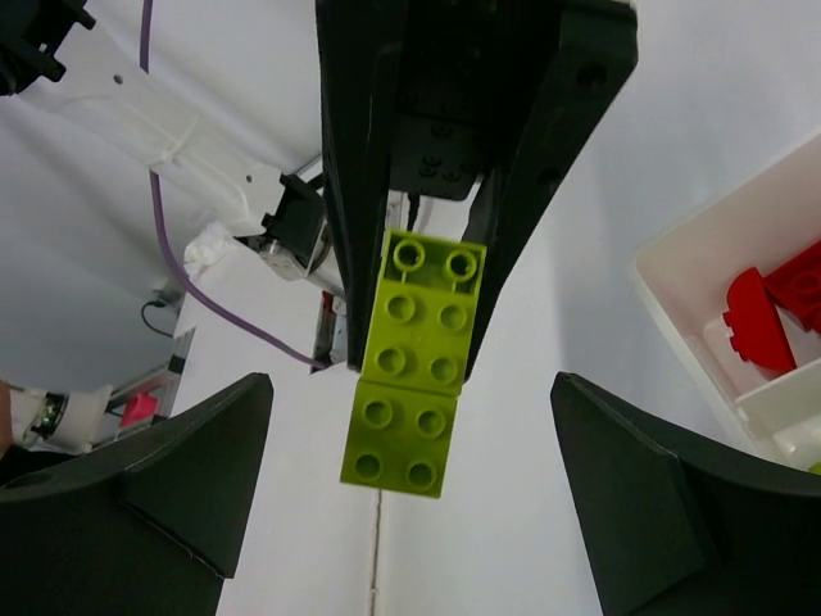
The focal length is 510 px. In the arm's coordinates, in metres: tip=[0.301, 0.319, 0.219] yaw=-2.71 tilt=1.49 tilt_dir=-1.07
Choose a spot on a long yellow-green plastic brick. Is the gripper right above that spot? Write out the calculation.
Long yellow-green plastic brick: at (429, 285)
Spot straight below the gripper: (430, 398)
Error right in the image ≈ 0.010 m
Error up in the image ≈ 0.032 m
Image right, in the arm's axes = (cos(yaw), sin(yaw)) = (cos(-2.71), sin(-2.71)) = (-0.908, -0.418)
Image up, in the arm's axes = (-sin(yaw), cos(yaw)) = (0.418, -0.908)
Move = error right · image right + error up · image up = 0.010 · (-0.908, -0.418) + 0.032 · (0.418, -0.908) = (0.004, -0.033) m
New position = tip + move = (0.301, 0.319) + (0.004, -0.033) = (0.305, 0.286) m
Distance to move = √(0.004² + (-0.033)²) = 0.033 m
Lined up (within 0.02 m)? 0.033 ≥ 0.02, so no
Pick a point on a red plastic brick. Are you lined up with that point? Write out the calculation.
Red plastic brick: at (760, 339)
Spot straight below the gripper: (430, 398)
Error right in the image ≈ 0.083 m
Error up in the image ≈ 0.072 m
Image right, in the arm's axes = (cos(yaw), sin(yaw)) = (cos(-2.71), sin(-2.71)) = (-0.908, -0.418)
Image up, in the arm's axes = (-sin(yaw), cos(yaw)) = (0.418, -0.908)
Move = error right · image right + error up · image up = 0.083 · (-0.908, -0.418) + 0.072 · (0.418, -0.908) = (-0.045, -0.100) m
New position = tip + move = (0.301, 0.319) + (-0.045, -0.100) = (0.256, 0.219) m
Distance to move = √((-0.045)² + (-0.100)²) = 0.110 m
Lined up (within 0.02 m)? 0.110 ≥ 0.02, so no
